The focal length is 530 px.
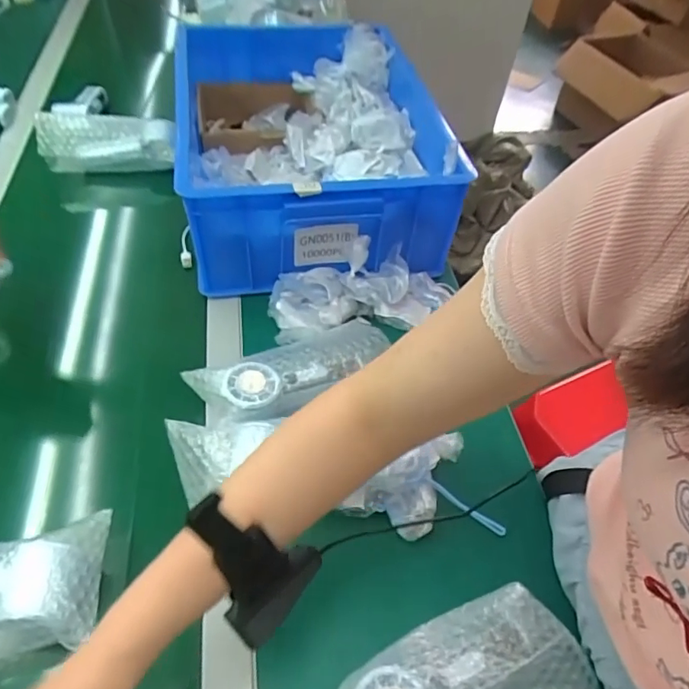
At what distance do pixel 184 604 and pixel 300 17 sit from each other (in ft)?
3.523

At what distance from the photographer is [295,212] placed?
0.592m

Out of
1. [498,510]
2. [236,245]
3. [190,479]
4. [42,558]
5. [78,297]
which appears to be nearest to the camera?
[42,558]

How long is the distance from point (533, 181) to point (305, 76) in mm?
1661

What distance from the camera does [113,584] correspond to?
0.489m

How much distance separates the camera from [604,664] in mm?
395

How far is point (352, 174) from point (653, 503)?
57.1 centimetres

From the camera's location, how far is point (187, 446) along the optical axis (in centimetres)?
48.7

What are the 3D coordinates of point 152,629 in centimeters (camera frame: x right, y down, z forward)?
(-10.7, 15.9, 29.5)

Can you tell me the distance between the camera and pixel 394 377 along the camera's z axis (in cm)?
31.0

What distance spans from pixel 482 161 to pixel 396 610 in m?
1.933

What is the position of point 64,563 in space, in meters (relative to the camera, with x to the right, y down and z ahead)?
(-0.223, 0.175, 0.422)

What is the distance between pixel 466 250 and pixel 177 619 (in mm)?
1637

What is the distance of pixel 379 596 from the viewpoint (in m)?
0.498

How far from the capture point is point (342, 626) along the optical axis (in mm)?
475

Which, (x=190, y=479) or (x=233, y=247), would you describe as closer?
(x=190, y=479)

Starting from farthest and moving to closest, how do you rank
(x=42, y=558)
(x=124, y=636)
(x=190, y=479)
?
(x=190, y=479) > (x=42, y=558) > (x=124, y=636)

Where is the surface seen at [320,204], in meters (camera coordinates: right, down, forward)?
(-0.027, -0.156, 0.590)

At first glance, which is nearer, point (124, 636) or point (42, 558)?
point (124, 636)

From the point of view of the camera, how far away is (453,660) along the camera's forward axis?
0.392 m

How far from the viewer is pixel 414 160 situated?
75.2 cm

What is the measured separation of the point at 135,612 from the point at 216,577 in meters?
0.047
